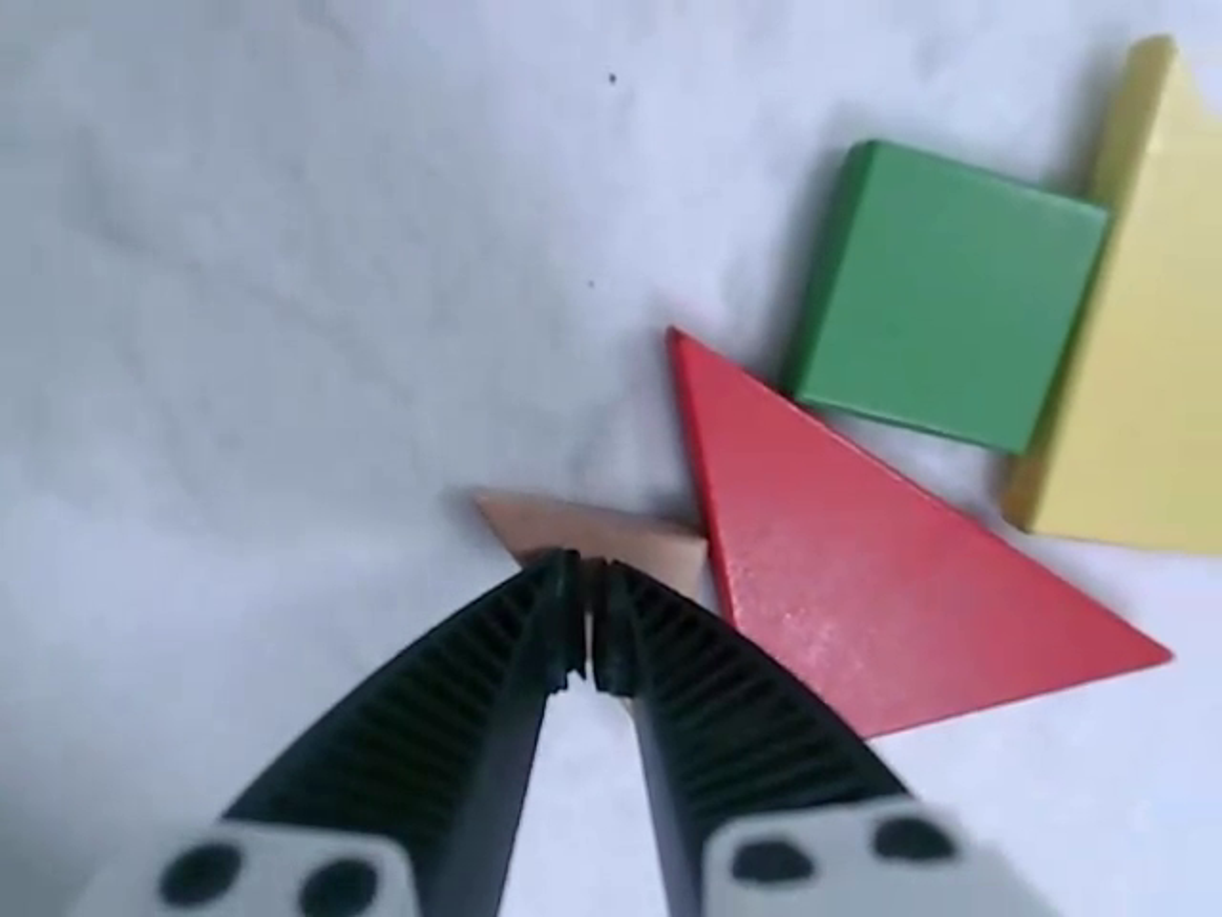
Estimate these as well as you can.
teleop here, will the green square fit between the pads at 20mm open? Yes or no?
=> no
how far away is the green square from the camera in this shot
[millimetres]
=> 114mm
Could you estimate how far the red triangle at pixel (x=879, y=595) is from the camera in millimetres?
=> 127mm
